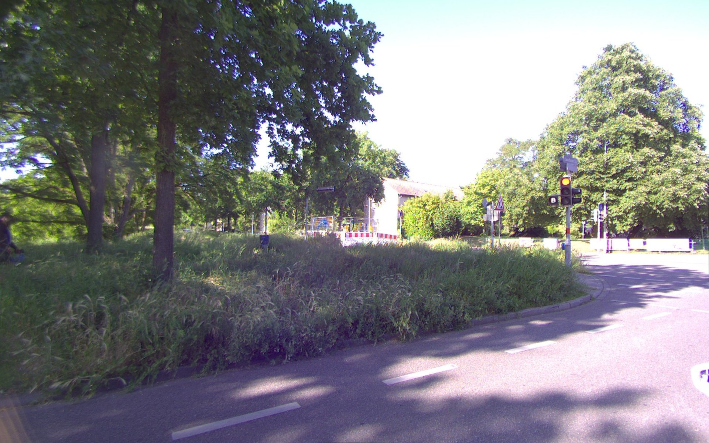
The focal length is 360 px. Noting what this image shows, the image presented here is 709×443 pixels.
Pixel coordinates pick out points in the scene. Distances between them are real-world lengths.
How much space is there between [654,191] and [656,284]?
1966 centimetres

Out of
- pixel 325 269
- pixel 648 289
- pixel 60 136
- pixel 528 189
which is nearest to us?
pixel 325 269

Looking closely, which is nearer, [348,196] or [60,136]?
[60,136]

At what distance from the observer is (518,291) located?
737 centimetres

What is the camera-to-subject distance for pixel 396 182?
201 ft

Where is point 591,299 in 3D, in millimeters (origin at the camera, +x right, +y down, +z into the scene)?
(5371, 1656, 8328)

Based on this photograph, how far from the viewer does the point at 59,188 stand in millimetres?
18595

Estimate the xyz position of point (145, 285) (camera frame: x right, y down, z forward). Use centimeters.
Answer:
(-317, 88, 543)

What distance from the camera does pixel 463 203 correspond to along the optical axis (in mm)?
42728

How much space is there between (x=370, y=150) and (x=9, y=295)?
29.2m

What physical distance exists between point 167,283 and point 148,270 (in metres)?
0.32

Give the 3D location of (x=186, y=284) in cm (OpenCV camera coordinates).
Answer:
(-290, 99, 619)

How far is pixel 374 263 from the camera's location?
821 cm

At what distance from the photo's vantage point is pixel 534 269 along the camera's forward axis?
7.68 m

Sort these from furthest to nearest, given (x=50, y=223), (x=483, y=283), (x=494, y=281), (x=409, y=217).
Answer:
(x=409, y=217) → (x=50, y=223) → (x=494, y=281) → (x=483, y=283)

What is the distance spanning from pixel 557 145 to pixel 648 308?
26.6m

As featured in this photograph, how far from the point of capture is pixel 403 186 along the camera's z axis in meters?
60.8

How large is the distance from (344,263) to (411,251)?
187 cm

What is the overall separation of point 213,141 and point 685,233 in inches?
1553

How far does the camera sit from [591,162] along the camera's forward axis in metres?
28.4

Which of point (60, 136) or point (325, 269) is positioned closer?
point (325, 269)

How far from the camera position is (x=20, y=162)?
16.5 meters

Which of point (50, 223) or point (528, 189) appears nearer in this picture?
point (50, 223)
